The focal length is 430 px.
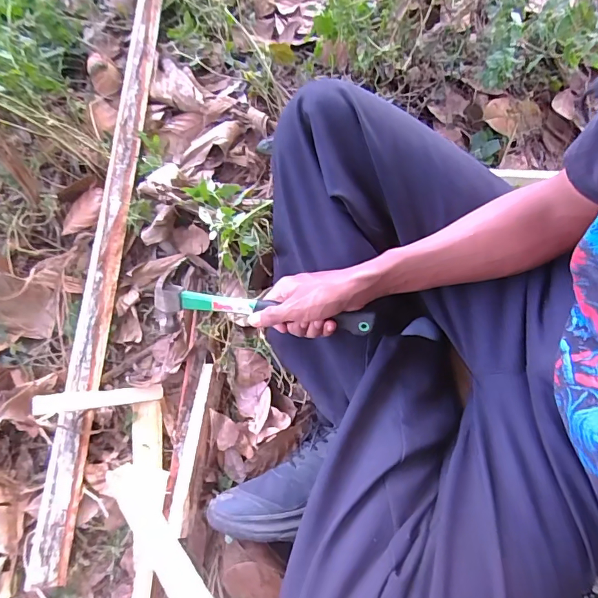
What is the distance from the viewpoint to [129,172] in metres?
0.710

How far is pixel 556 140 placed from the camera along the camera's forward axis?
0.743 meters

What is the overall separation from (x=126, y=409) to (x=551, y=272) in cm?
57.9

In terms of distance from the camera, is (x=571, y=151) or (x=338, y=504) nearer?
(x=571, y=151)

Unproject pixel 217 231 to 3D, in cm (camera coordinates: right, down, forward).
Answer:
(-10.4, -8.9, 56.2)

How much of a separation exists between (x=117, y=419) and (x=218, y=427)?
0.524 feet

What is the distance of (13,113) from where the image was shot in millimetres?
626

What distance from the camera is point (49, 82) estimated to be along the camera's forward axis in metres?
0.692

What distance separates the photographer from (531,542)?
399mm

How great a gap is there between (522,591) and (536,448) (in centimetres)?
12.9

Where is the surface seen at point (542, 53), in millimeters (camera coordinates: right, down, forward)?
(370, -372, 603)

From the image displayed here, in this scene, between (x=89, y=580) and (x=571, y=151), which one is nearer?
(x=571, y=151)

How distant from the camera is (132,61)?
761 mm

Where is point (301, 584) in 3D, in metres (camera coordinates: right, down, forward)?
(0.004, 0.273, 0.418)

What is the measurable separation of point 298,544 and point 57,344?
17.20 inches

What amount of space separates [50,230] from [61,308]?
14.5 cm

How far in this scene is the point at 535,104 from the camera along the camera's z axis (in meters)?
0.733

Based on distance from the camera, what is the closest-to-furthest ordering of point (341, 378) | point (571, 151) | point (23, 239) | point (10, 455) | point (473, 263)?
point (571, 151) → point (473, 263) → point (341, 378) → point (10, 455) → point (23, 239)

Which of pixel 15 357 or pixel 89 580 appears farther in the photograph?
pixel 15 357

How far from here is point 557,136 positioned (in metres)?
0.744

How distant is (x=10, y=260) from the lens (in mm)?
665

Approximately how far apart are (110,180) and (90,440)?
39.1 centimetres

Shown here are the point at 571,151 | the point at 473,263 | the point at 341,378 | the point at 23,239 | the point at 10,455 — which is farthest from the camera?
the point at 23,239
